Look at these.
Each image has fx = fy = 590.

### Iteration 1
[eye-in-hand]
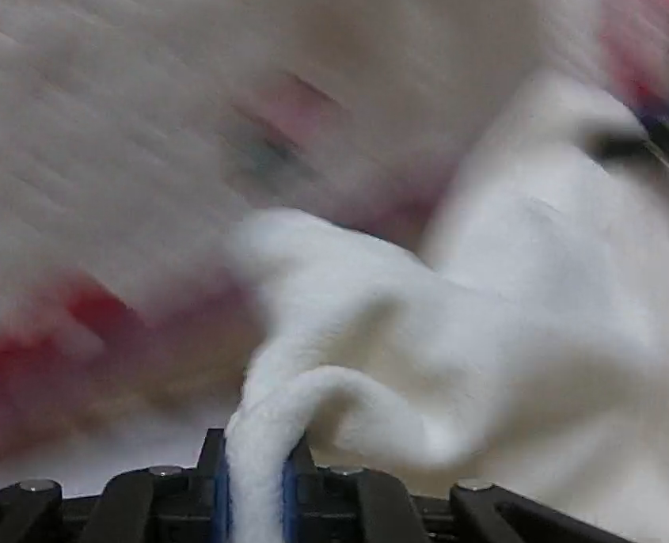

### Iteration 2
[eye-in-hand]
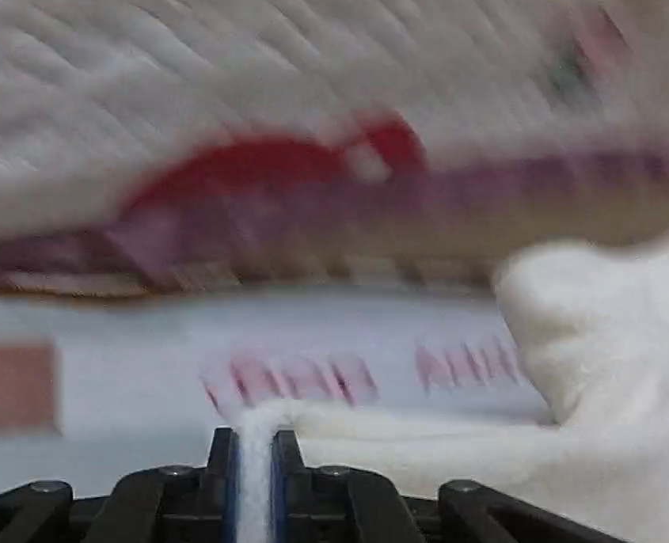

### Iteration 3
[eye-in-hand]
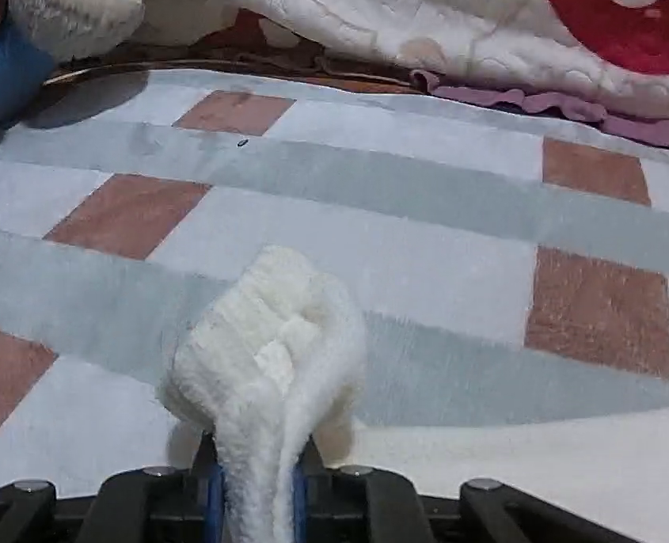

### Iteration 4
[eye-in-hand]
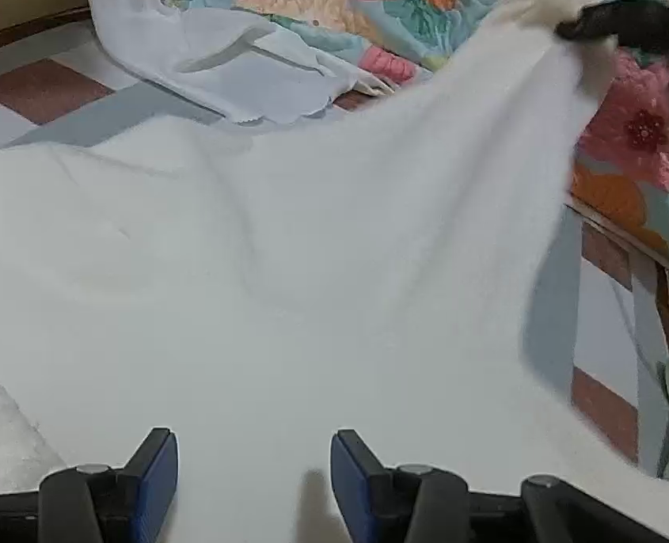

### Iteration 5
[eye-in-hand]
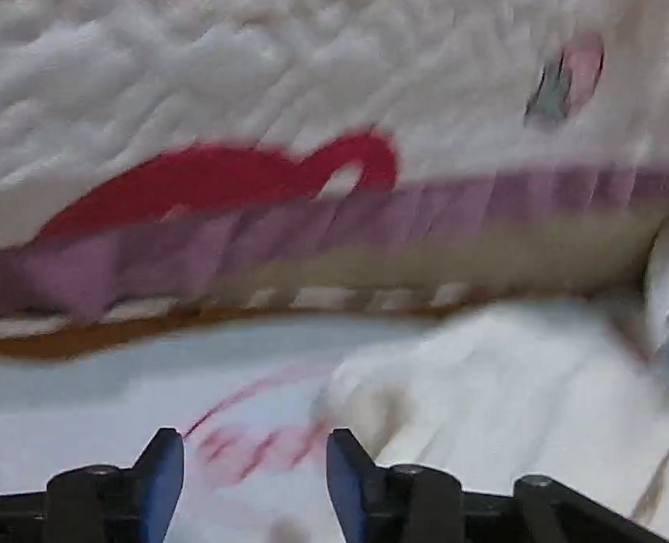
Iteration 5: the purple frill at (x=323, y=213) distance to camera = 327 mm.
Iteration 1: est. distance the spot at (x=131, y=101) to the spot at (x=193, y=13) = 59 mm.
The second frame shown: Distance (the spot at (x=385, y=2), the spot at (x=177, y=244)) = 196 mm.
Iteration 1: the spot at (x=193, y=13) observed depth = 295 mm.
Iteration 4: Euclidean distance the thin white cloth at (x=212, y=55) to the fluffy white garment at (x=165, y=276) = 254 mm.
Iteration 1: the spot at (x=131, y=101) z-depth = 303 mm.
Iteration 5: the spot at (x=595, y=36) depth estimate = 350 mm.
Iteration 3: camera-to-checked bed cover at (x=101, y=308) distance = 249 mm.
